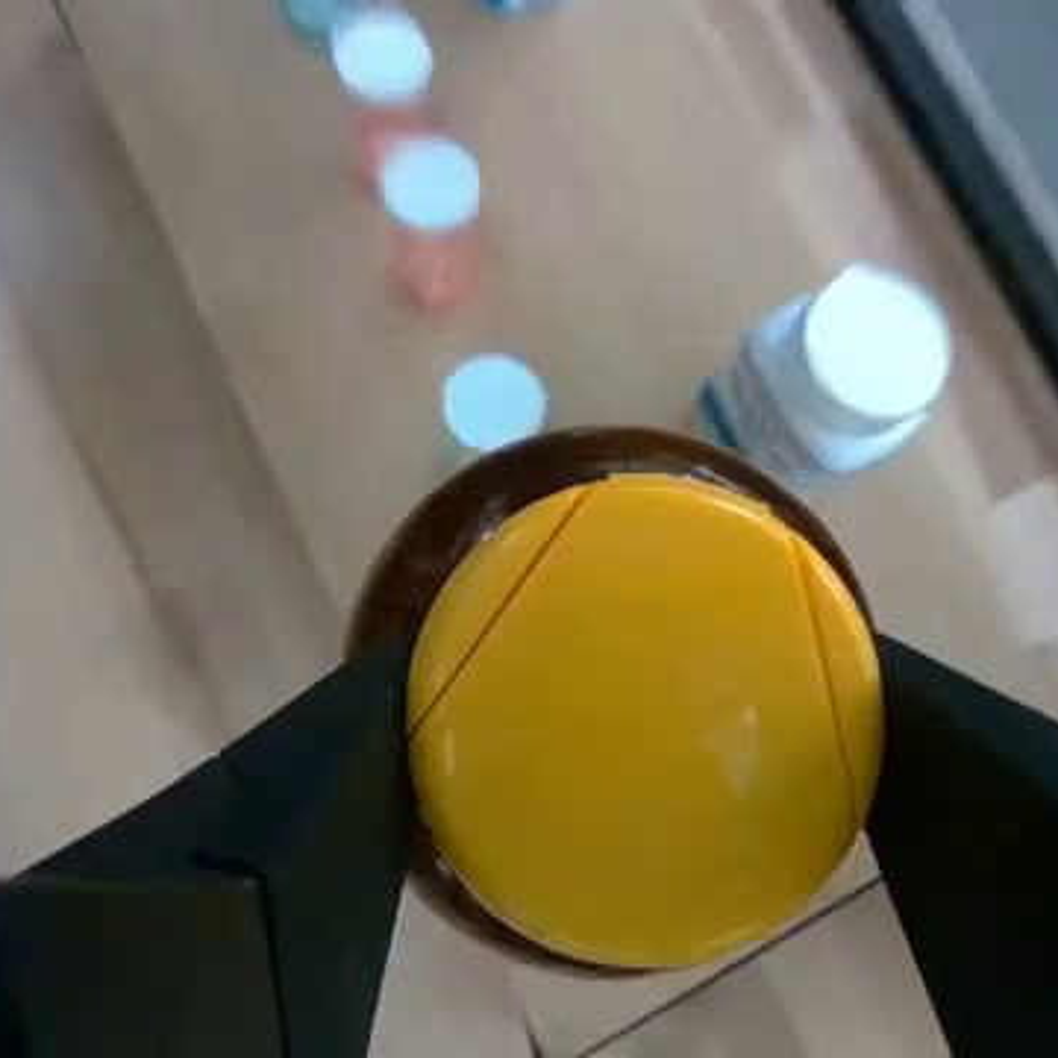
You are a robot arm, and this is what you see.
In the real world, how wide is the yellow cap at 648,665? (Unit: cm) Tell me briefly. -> Somewhere near 4.5cm.
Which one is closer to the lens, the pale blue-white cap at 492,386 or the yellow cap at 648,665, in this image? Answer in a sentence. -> The yellow cap sits closer.
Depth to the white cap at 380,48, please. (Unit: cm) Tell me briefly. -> Roughly 26.5cm.
